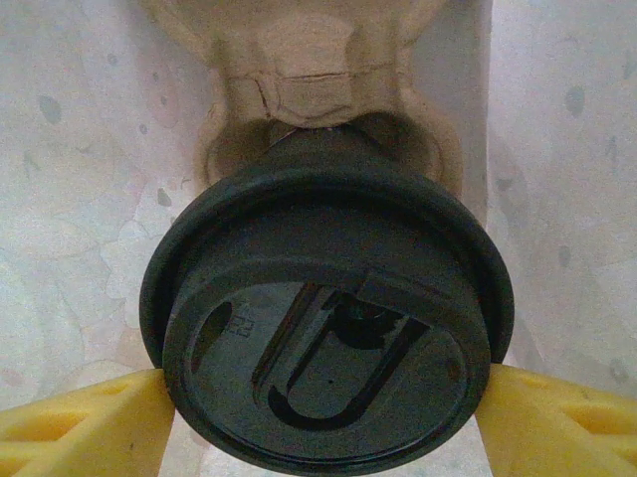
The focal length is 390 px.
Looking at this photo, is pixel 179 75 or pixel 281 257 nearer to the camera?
pixel 281 257

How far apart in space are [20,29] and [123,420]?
0.096 meters

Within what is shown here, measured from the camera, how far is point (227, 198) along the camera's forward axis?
0.255 feet

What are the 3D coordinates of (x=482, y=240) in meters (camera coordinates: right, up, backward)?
(0.034, 0.000, -0.082)

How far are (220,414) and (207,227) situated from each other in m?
0.042

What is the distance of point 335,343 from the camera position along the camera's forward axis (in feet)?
0.248

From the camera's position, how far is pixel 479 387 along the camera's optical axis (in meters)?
0.081

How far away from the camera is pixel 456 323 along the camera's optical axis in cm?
7.2

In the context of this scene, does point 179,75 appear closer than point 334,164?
No

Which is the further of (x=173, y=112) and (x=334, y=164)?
(x=173, y=112)

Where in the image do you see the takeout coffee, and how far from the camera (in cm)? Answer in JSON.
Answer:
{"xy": [326, 328], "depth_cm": 7.4}

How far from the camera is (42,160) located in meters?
0.098

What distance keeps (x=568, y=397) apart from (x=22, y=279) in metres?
0.119

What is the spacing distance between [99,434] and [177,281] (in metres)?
0.032

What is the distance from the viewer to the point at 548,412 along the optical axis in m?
0.067

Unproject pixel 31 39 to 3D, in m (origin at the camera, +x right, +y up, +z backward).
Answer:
(-0.073, 0.051, -0.098)

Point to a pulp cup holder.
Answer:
(309, 75)

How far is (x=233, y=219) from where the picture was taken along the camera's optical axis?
0.263 feet

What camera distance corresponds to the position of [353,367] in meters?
0.078
